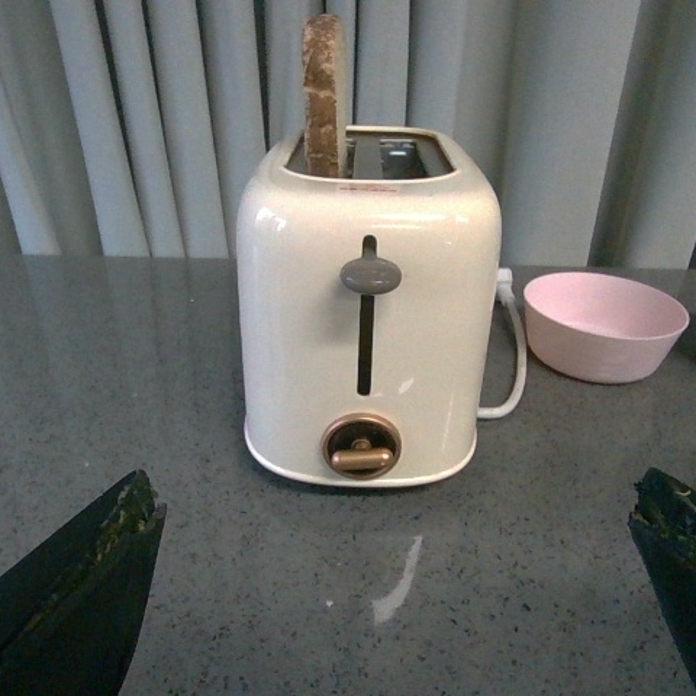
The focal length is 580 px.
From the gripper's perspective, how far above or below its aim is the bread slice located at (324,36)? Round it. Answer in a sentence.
Measured in the wrist cam image, the bread slice's vertical distance from the end effector's aim line is 6 centimetres up.

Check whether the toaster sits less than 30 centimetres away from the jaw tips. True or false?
true

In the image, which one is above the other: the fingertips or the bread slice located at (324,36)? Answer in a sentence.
The bread slice located at (324,36) appears above the fingertips in the image.

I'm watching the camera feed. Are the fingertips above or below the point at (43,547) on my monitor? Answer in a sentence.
In the image, the fingertips are above the point at (43,547).

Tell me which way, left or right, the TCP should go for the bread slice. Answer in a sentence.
Measured against the claw, the bread slice lies left.

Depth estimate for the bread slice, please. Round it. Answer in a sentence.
The distance between the lens and the bread slice is 28 centimetres.

